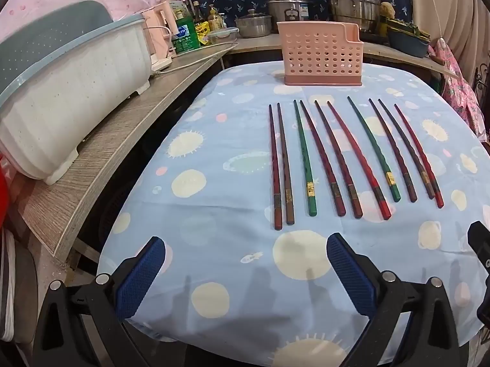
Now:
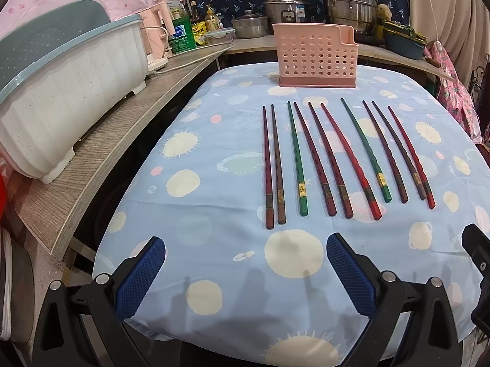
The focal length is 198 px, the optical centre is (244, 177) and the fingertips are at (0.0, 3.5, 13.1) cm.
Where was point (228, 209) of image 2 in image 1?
[235, 209]
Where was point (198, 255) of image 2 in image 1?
[204, 256]
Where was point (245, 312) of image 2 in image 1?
[252, 312]
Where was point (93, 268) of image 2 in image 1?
[97, 269]
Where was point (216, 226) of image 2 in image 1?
[221, 226]
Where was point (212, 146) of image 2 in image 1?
[218, 145]
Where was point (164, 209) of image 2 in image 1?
[169, 209]
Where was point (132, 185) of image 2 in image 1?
[136, 186]
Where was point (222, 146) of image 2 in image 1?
[228, 145]
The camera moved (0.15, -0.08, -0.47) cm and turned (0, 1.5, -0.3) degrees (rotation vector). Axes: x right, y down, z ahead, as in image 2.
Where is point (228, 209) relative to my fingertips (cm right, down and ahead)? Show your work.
Match in image 1: (235, 209)
Lens distortion: small
With the camera's turn undone = (235, 209) rotated by (0, -1.5, 0.3) degrees = (230, 209)
Shift in x = 230 - 228 = 2 px, too small to triangulate
Estimated depth ≈ 21.3 cm
Right of the camera = (x - centre x) · depth / focal length = (228 - 244) · 21.3 / 198 = -1.7 cm
Down from the camera = (y - centre y) · depth / focal length = (209 - 177) · 21.3 / 198 = 3.4 cm
Offset = (right, down, depth) - fingertips = (-1.7, 3.4, 21.3) - (0.0, 3.5, 13.1) = (-1.7, -0.1, 8.2) cm
Between the fingers? no
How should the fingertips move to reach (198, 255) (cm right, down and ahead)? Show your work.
Match in image 1: (204, 256)
Lens distortion: small
With the camera's turn undone = (204, 256) rotated by (0, -1.5, 0.3) degrees = (198, 256)
Shift in y = 256 - 255 = 1 px, too small to triangulate
Estimated depth ≈ 18.0 cm
Right of the camera ≈ -4.5 cm
Down from the camera ≈ 7.6 cm
Offset = (right, down, depth) - fingertips = (-4.5, 7.6, 18.0) - (0.0, 3.5, 13.1) = (-4.5, 4.1, 4.9) cm
Between the fingers? no
